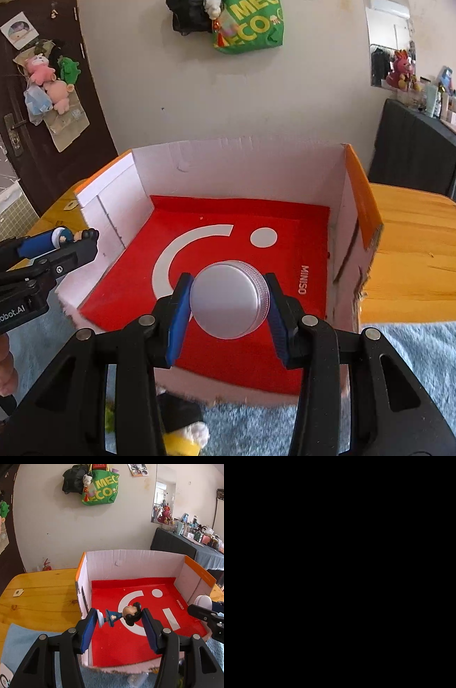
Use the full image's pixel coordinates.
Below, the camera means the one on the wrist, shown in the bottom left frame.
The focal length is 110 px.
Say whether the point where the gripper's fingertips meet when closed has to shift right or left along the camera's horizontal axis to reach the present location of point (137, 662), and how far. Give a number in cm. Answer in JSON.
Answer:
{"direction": "right", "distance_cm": 3.1}

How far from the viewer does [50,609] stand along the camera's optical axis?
9.09 inches

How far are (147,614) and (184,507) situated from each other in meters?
1.582

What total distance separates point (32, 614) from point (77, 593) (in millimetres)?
191

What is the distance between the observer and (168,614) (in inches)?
8.42

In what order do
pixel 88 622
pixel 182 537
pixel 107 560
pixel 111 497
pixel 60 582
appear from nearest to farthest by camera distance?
pixel 88 622, pixel 107 560, pixel 60 582, pixel 111 497, pixel 182 537

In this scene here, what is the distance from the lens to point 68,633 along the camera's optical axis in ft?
0.227

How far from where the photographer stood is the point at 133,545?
1.271m

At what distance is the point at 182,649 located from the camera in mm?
53

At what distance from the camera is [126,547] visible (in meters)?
1.275

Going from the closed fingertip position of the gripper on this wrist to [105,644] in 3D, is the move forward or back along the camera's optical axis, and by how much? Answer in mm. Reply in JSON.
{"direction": "forward", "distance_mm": 36}

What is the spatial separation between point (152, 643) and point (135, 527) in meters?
1.260

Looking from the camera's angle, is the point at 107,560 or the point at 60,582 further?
the point at 60,582

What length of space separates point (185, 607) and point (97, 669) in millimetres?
257

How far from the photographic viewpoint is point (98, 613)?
10.5cm

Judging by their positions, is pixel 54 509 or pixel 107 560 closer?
pixel 107 560

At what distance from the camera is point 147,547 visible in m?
1.304

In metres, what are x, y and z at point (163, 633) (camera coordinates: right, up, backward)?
(0.040, -0.045, -0.066)

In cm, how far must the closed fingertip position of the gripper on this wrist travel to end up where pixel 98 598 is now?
14.0

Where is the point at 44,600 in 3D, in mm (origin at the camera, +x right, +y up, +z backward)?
(-195, -66, -253)

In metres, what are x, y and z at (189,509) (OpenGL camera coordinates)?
(1.035, 0.955, -0.952)

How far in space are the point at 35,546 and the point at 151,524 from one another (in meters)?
1.476

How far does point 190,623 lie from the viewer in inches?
7.15

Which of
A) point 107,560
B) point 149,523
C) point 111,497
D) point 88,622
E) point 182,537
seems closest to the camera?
point 88,622

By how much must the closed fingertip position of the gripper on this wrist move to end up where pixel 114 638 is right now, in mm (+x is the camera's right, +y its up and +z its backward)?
(-5, -73, -45)

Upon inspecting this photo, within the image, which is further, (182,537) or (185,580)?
(182,537)

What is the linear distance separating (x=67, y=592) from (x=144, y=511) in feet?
3.908
